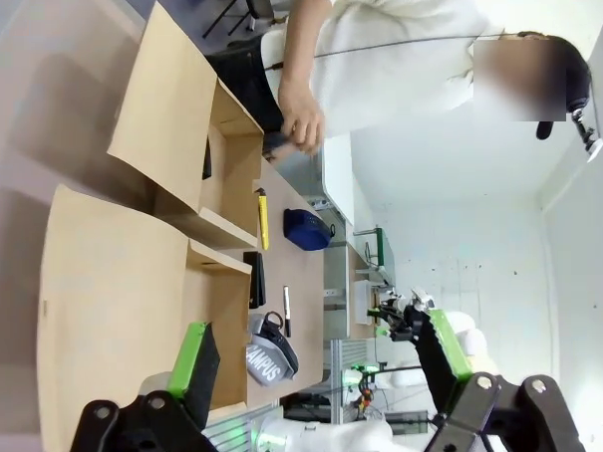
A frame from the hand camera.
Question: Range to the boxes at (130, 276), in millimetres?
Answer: 344 mm

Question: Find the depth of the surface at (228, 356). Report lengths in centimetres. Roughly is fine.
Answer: 57 cm

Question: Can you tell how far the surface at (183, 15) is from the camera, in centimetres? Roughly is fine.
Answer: 185 cm

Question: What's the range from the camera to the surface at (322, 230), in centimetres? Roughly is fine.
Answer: 106 cm

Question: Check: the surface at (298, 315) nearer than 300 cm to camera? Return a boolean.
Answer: true

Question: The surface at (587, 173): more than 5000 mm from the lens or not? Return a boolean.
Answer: false

